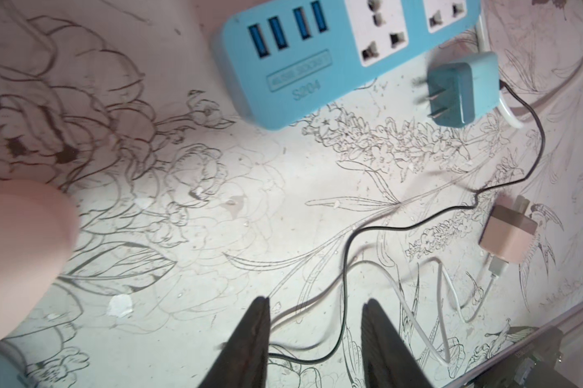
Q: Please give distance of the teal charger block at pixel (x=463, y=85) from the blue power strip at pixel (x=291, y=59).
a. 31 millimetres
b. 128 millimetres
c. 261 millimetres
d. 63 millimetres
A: b
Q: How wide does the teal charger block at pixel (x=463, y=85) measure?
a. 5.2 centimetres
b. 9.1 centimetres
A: a
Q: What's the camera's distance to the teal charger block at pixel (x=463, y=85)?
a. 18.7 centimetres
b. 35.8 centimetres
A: a
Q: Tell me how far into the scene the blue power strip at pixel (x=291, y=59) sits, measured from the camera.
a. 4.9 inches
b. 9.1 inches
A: a
